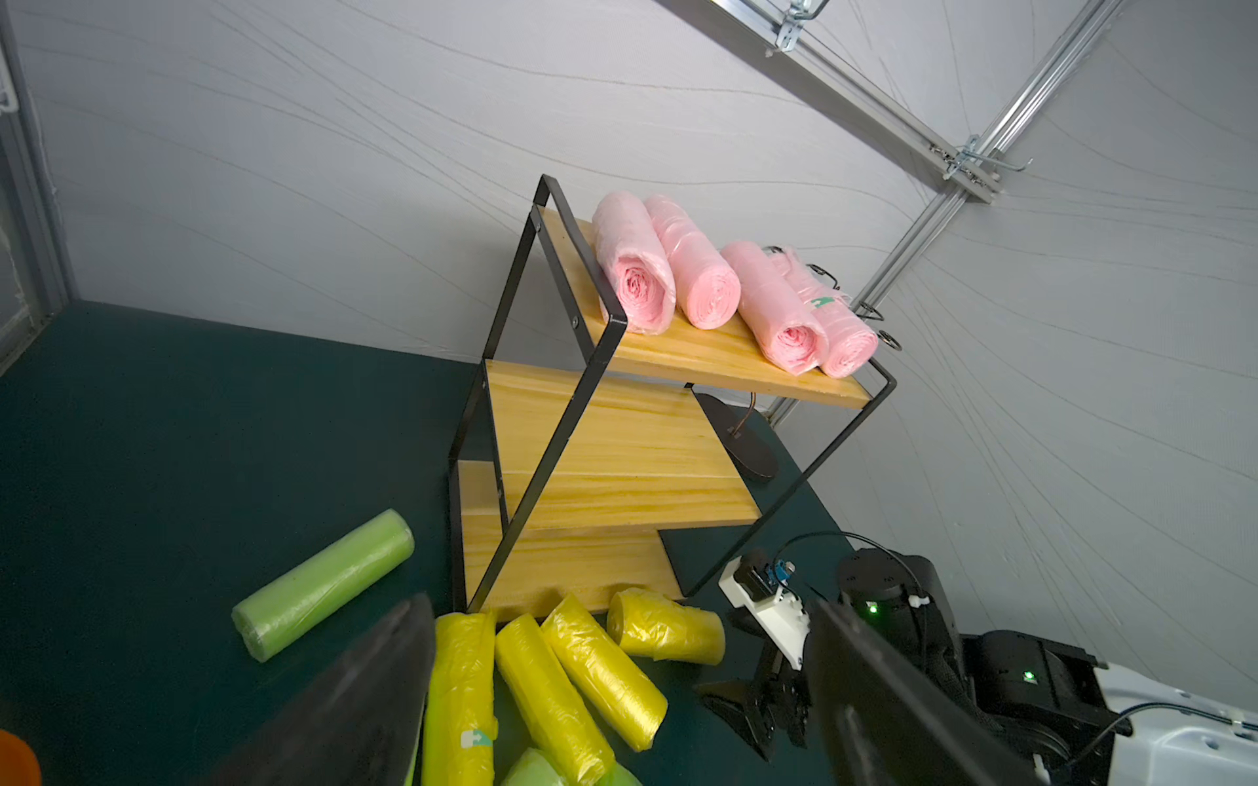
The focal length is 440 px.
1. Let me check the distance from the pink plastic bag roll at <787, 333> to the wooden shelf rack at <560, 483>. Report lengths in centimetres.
22.9
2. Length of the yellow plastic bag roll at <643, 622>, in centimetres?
14.1
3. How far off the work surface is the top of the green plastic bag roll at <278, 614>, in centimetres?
4.3
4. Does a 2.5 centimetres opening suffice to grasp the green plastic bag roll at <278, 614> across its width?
no
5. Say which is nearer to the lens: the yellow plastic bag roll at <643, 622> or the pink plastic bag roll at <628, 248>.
pink plastic bag roll
